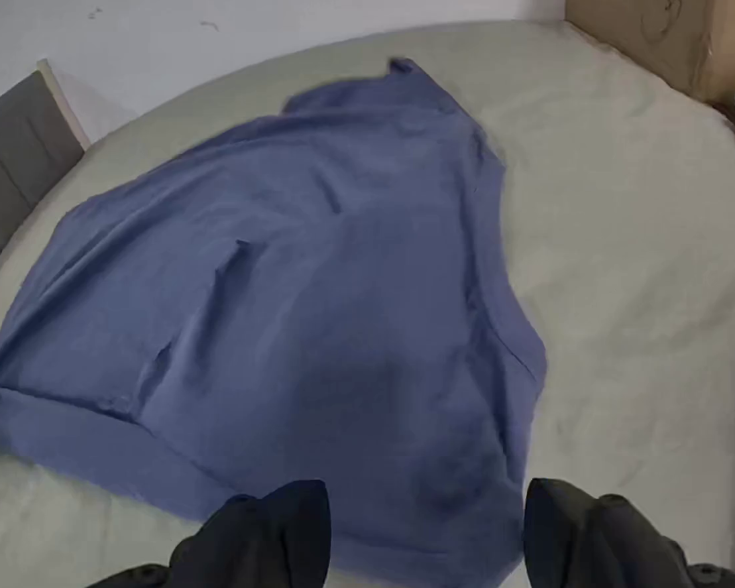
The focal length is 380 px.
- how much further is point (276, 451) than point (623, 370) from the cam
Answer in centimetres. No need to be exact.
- Around 3 centimeters.
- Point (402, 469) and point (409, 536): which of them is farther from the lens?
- Point (402, 469).
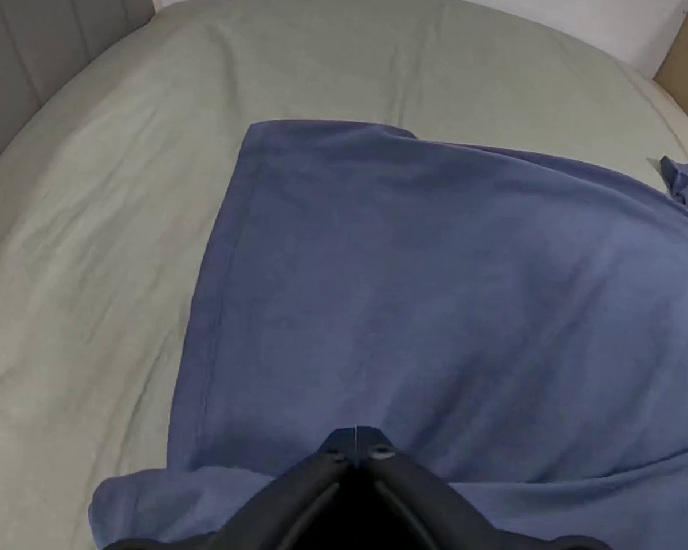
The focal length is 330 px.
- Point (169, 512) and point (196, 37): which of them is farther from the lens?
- Point (196, 37).
